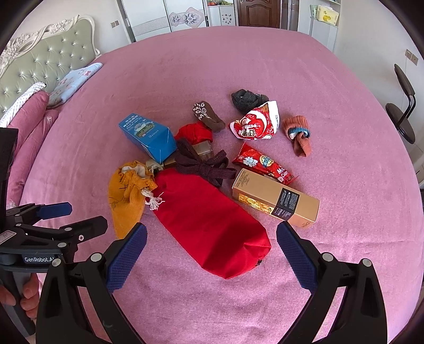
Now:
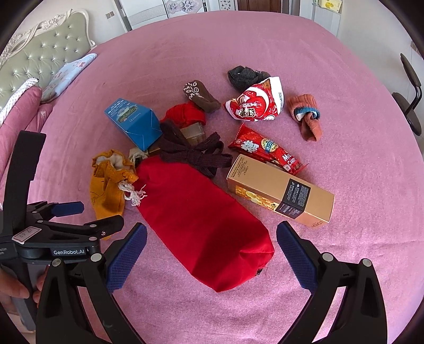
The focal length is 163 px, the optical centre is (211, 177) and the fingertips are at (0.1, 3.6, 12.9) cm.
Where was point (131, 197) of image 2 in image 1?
[151, 202]
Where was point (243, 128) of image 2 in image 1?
[245, 146]
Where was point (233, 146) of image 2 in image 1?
[236, 161]
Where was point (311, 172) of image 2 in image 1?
[301, 183]
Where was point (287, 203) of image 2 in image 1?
[280, 207]
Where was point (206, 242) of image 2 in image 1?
[215, 239]
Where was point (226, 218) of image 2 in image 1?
[231, 220]
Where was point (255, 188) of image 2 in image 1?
[255, 196]
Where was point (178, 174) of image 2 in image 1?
[191, 183]
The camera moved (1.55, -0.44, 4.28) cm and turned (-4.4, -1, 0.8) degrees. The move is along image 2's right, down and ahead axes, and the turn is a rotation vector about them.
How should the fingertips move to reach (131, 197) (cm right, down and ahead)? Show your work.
In image 1: (151, 202)
Lens distortion: too large to triangulate
Estimated depth ≈ 18.2 cm
Right of the camera ≈ -9.7 cm
Down from the camera ≈ 2.4 cm
From the fingertips = (right, down, depth) - fingertips = (-9.7, 2.4, 18.2) - (0.1, 3.6, 12.9) = (-9.8, -1.2, 5.3) cm
Between the fingers? no
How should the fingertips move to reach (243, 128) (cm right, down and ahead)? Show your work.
In image 1: (245, 146)
Lens distortion: small
Corrected for the turn = (245, 146) rotated by (4.4, 1, -0.8) degrees = (248, 132)
Disparity in x = 248 - 243 = 5 px, too small to triangulate
Estimated depth ≈ 22.9 cm
Right of the camera ≈ 4.8 cm
Down from the camera ≈ -7.2 cm
From the fingertips = (right, down, depth) - fingertips = (4.8, -7.2, 22.9) - (0.1, 3.6, 12.9) = (4.7, -10.8, 10.0) cm
Between the fingers? no
